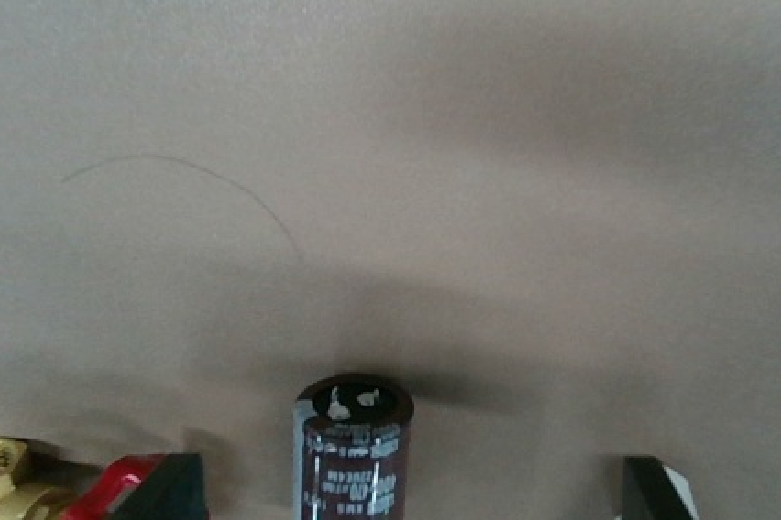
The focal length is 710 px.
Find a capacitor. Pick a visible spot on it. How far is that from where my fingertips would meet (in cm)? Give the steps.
Where the fingertips would meet: at (412, 495), depth ≈ 16.4 cm
Capacitor: at (351, 420), depth ≈ 17.4 cm
Ahead = object depth − fingertip depth = 17.4 − 16.4 = 1.0 cm
Right of the fingertips ≈ -1.6 cm
Down from the fingertips ≈ -1.5 cm
Straight-line distance = √(ahead² + right² + down²) = √(1.0² + (-1.6)² + (-1.5)²) = 2.4 cm
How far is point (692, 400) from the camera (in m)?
0.189
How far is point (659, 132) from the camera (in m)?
0.170
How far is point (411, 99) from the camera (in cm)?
17.2
